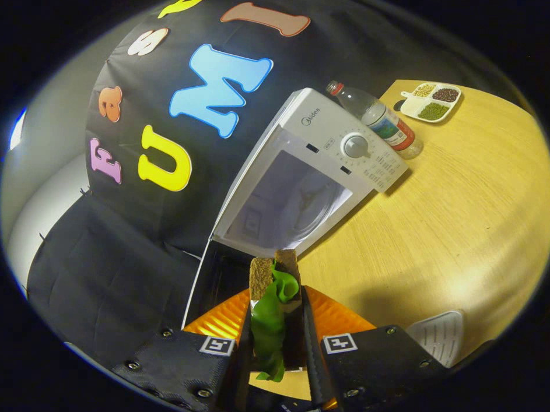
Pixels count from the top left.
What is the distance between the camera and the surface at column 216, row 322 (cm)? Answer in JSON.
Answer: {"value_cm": 8.1}
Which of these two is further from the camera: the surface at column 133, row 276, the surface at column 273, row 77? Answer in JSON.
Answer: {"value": "surface at column 133, row 276"}
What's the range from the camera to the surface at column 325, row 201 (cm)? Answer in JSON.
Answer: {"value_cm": 41.4}
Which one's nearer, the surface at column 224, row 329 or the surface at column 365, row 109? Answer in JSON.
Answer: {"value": "surface at column 224, row 329"}
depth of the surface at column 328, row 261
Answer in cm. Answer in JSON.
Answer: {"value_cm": 38.7}
